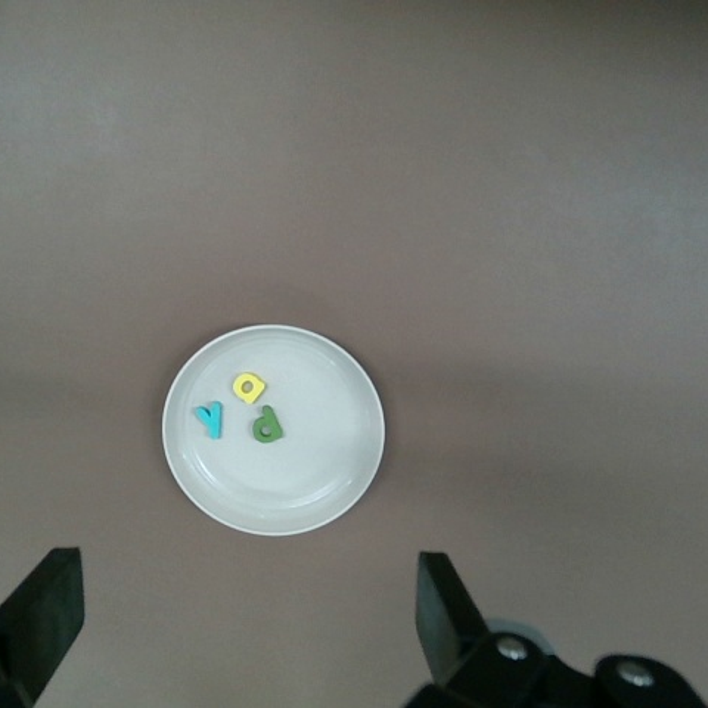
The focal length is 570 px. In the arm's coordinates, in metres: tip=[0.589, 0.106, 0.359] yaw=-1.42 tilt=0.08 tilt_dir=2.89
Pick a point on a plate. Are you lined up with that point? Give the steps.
Plate: pixel (264, 483)
Where the gripper would land: (288, 350)
Offset right in the picture ~ -0.024 m
Offset up in the picture ~ -0.129 m
Picture right, in the arm's axes = (cos(yaw), sin(yaw)) = (cos(-1.42), sin(-1.42)) = (0.150, -0.989)
Picture up, in the arm's axes = (-sin(yaw), cos(yaw)) = (0.989, 0.150)
Move = offset right * picture right + offset up * picture up = -0.024 * (0.150, -0.989) + (-0.129) * (0.989, 0.150) = (-0.131, 0.004) m
Target = tip + move = (0.589, 0.106) + (-0.131, 0.004) = (0.458, 0.110) m
Distance to move = sqrt((-0.131)**2 + 0.004**2) = 0.131 m
Lined up (within 0.02 m)? 0.131 >= 0.02, so no
